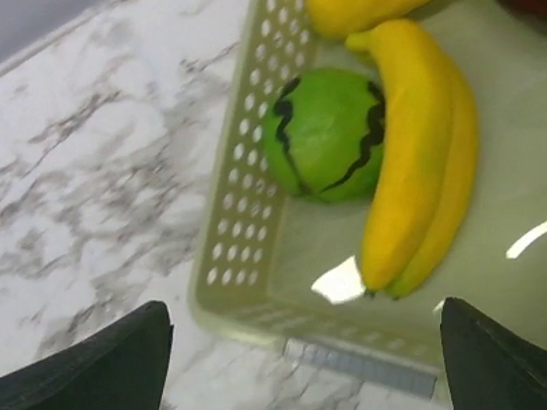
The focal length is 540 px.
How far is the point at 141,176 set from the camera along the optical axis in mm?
438

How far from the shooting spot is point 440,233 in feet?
0.989

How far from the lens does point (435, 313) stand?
327mm

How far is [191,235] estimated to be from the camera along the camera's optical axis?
412 mm

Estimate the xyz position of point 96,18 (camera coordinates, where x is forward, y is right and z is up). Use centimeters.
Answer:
(47.9, -14.8, 15.6)

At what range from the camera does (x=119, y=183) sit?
1.466 feet

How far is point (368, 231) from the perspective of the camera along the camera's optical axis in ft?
0.959

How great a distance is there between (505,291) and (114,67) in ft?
1.150

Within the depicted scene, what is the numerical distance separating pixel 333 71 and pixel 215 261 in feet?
0.418

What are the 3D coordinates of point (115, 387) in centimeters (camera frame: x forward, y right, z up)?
(11.1, -3.2, -3.7)

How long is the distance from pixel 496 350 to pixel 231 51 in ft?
1.175

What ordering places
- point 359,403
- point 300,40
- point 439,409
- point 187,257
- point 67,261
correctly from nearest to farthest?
point 439,409 < point 359,403 < point 300,40 < point 187,257 < point 67,261

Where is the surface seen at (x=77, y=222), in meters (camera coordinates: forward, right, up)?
(0.461, -0.161, -0.015)

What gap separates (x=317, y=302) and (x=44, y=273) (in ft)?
0.812

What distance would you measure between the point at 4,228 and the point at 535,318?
43.8 cm

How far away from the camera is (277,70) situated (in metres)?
0.344

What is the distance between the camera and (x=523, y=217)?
313 mm

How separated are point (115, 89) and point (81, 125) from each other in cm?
4.3

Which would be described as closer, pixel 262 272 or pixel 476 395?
pixel 476 395

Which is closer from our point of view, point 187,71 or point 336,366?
point 336,366

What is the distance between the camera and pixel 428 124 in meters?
0.278

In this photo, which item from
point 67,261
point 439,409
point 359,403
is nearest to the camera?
point 439,409
